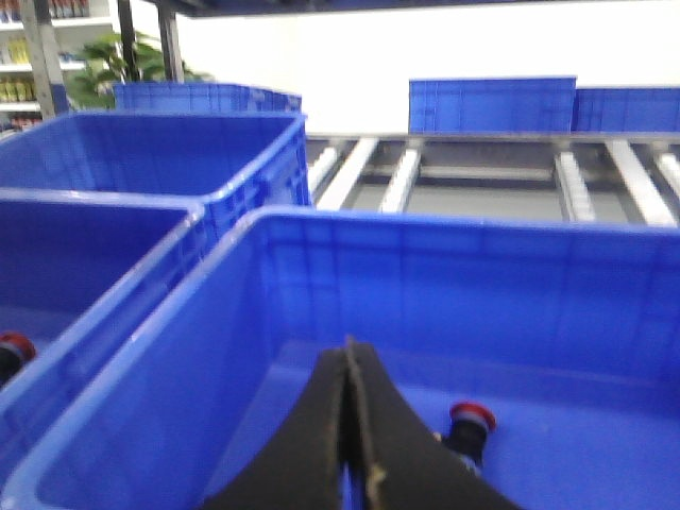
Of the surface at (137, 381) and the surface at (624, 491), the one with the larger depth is the surface at (624, 491).
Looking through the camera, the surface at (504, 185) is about 106.1 cm away.
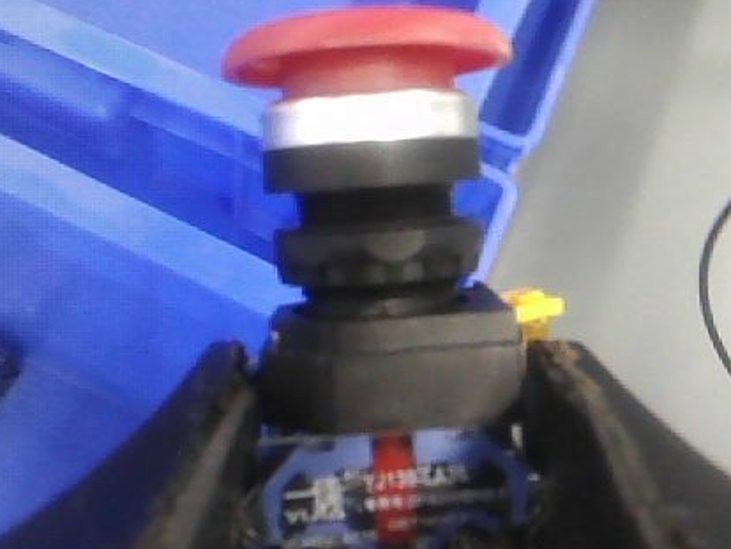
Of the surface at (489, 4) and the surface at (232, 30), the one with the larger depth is the surface at (232, 30).
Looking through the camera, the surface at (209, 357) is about 11.3 cm away.
